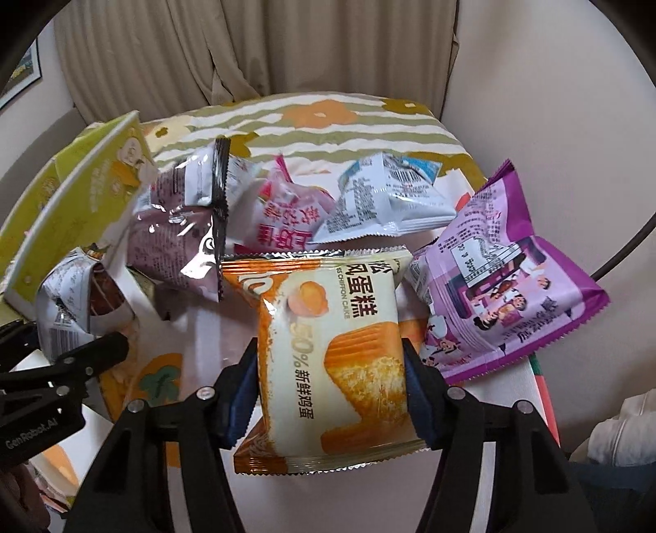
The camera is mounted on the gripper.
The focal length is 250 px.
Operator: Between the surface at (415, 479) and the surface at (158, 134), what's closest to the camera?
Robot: surface at (415, 479)
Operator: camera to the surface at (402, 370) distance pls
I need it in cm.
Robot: 9.3
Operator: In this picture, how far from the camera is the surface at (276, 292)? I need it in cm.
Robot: 10.3
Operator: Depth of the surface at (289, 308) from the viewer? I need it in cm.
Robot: 10.1
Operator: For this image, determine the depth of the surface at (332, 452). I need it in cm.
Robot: 8.3
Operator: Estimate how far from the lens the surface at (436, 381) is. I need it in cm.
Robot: 8.2
